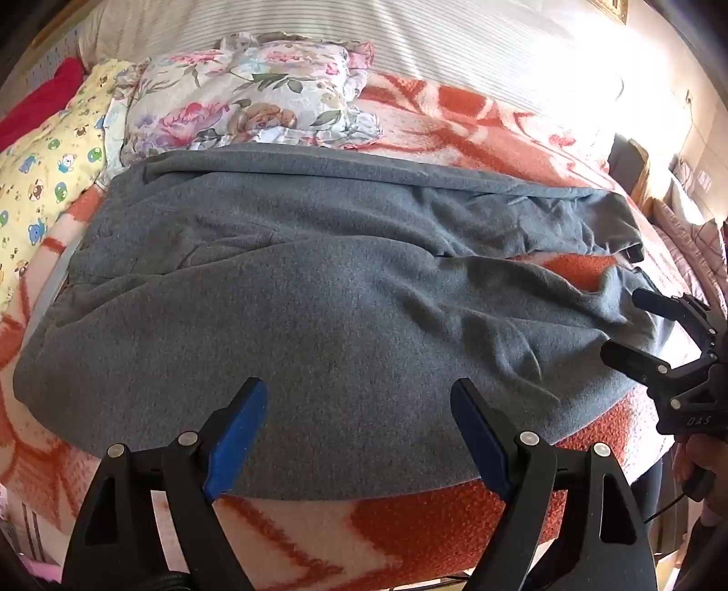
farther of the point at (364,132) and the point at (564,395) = The point at (364,132).
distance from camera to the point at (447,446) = 17.0 centimeters.
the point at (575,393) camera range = 16.5 centimeters.
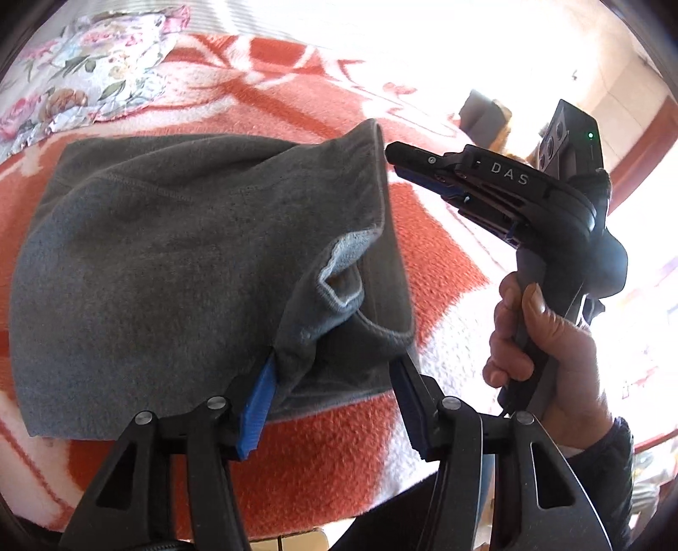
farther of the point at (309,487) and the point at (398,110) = The point at (398,110).
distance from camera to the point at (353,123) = 34.2 centimeters.
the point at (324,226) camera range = 13.6 centimeters.
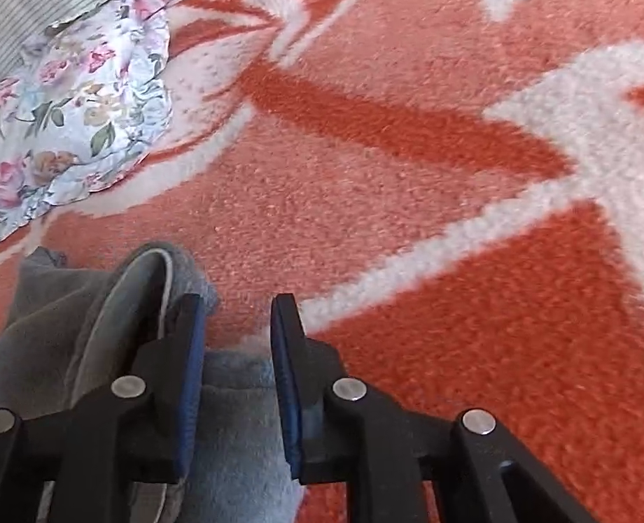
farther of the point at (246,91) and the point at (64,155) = The point at (64,155).
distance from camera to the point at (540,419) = 13.8 centimeters.
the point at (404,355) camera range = 18.2 centimeters.
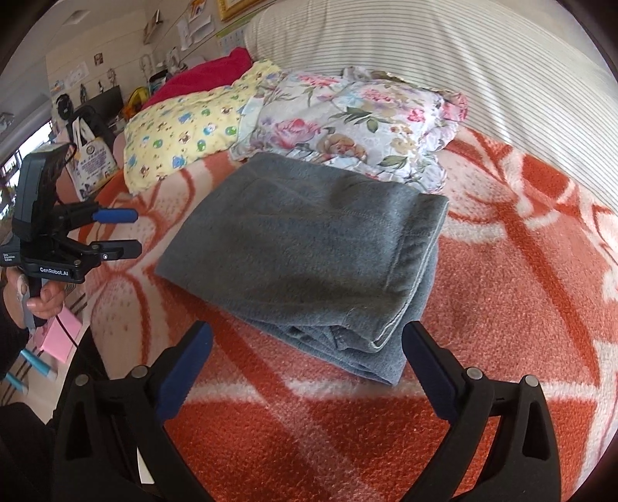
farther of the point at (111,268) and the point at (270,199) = The point at (111,268).
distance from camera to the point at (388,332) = 16.2 centimeters.
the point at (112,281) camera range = 31.3 centimeters.
